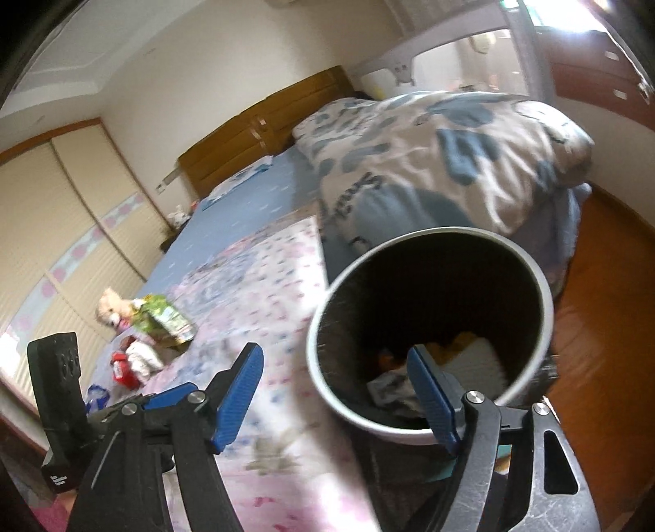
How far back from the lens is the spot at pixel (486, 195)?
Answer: 29.0 cm
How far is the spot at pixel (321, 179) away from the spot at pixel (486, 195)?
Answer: 48.6 cm
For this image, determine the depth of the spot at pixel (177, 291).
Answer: 73.0 cm
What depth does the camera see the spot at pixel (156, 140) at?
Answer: 178.7 cm
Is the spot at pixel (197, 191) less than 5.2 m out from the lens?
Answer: yes
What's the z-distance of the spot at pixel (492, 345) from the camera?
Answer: 21.2 cm
